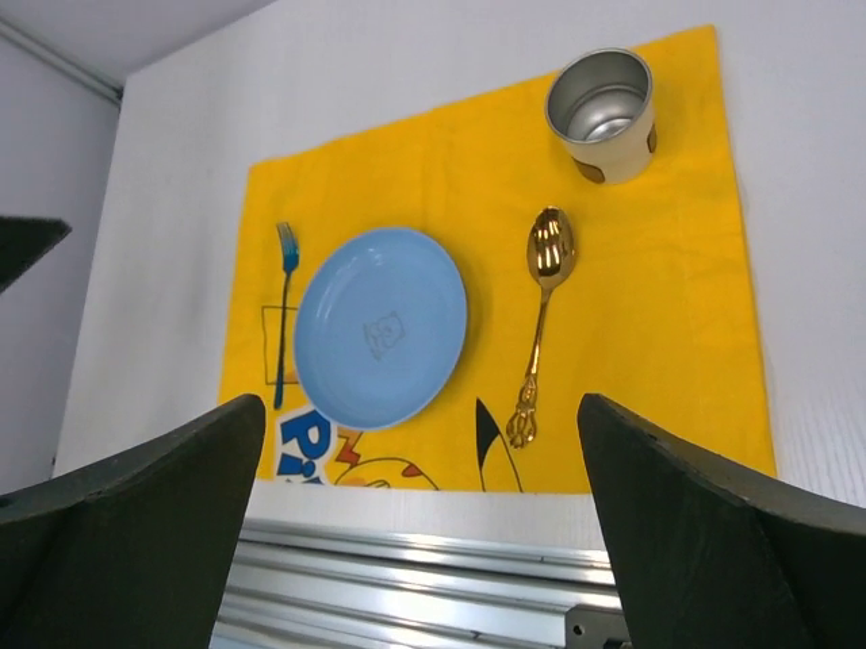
(1) To move the metal cup to the centre of the picture, should it be slid left or right?
a) left
b) right
Solution: a
(2) After a pan to centre the metal cup that goes twice as far as needed, on which side of centre does the metal cup end up, right or left?
a) right
b) left
Solution: b
